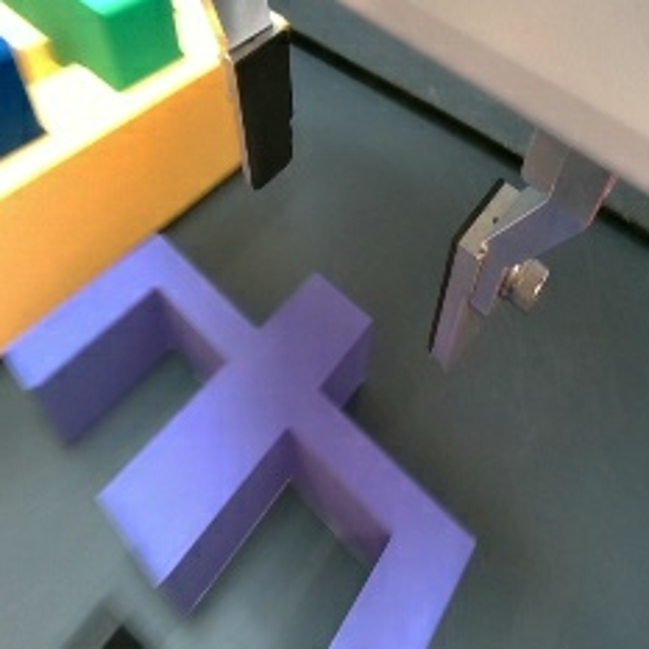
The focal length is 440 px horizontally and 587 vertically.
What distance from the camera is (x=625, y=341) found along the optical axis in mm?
212

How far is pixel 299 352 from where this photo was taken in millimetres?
162

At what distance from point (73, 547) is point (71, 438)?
1.33 inches

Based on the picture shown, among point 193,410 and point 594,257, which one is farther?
point 594,257

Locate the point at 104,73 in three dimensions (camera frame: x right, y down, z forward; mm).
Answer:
(-102, -87, 202)

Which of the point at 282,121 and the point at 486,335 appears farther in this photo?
the point at 486,335

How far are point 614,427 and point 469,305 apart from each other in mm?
116

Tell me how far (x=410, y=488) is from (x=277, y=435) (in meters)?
0.04

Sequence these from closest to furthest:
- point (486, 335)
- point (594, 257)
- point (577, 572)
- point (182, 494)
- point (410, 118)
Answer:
point (182, 494), point (577, 572), point (486, 335), point (594, 257), point (410, 118)

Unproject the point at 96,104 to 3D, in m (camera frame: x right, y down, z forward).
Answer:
(-0.103, -0.074, 0.196)

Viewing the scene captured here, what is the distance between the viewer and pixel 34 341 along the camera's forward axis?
159 millimetres

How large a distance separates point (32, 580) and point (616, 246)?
0.993ft

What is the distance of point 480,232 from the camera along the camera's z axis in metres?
0.11

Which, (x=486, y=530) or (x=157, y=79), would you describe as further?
(x=157, y=79)

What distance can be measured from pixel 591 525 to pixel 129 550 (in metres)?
0.17

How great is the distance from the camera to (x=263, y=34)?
13.1 centimetres

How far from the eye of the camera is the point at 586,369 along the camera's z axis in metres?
0.20

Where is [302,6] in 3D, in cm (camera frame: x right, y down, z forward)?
(-1.8, -18.8, 34.3)

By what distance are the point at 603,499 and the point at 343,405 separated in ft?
0.35

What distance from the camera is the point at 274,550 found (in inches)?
6.14

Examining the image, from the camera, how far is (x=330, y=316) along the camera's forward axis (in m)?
0.17

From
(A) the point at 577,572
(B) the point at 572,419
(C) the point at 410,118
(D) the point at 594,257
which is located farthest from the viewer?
(C) the point at 410,118

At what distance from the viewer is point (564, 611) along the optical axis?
149 mm
